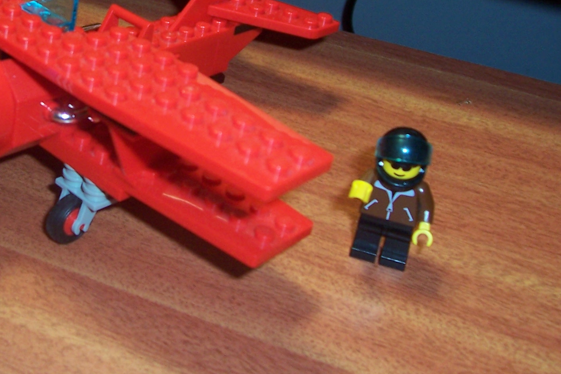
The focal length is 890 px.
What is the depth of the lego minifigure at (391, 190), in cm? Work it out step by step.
Endpoints: (395, 127), (398, 270)
Physical size ≈ 3.7 cm
Apparent size = √((398 - 395)² + (270 - 127)²) = 143 px
Distance from the camera = focal length · physical size / apparent size = 890 · 3.7 / 143 = 23.0 cm
